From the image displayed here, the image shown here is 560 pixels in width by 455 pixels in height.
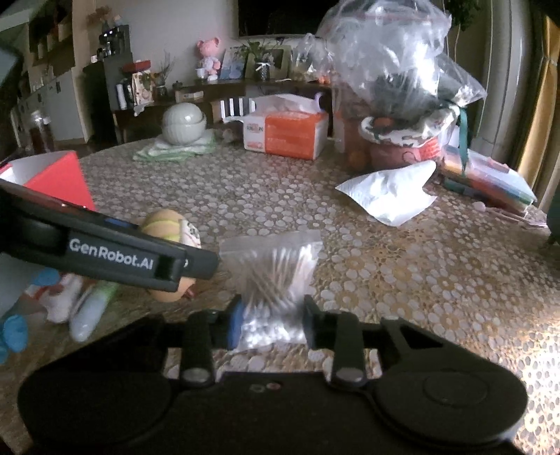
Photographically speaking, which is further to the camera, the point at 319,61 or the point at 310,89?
the point at 310,89

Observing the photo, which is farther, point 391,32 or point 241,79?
point 241,79

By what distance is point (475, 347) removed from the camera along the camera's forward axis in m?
0.155

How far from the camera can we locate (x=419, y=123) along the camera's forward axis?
0.292 metres

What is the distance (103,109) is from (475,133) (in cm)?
307.4

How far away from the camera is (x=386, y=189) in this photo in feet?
0.985

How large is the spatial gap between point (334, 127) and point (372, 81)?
0.122 meters

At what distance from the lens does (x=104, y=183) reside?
38.5cm

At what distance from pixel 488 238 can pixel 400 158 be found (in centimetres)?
16.8

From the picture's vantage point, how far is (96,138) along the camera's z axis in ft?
7.419

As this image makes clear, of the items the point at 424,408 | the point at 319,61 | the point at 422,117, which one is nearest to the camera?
the point at 424,408

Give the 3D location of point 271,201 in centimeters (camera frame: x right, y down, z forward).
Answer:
(-0.4, -4.6, 31.8)

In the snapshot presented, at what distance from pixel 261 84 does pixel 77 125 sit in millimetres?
2327

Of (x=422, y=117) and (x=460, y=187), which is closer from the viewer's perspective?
(x=422, y=117)

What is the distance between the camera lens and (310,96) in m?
1.447

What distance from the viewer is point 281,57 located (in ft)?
4.938

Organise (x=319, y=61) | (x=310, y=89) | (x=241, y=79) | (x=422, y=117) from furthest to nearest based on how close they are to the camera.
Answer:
1. (x=241, y=79)
2. (x=310, y=89)
3. (x=319, y=61)
4. (x=422, y=117)

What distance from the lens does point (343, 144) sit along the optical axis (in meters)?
0.391

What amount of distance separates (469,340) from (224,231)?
10.30 inches

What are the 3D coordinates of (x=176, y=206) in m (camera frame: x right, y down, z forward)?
(-0.125, -0.041, 0.314)

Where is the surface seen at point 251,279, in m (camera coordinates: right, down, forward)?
(-0.013, 0.023, 0.147)

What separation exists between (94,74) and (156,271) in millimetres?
2791

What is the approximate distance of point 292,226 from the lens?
10.97 inches
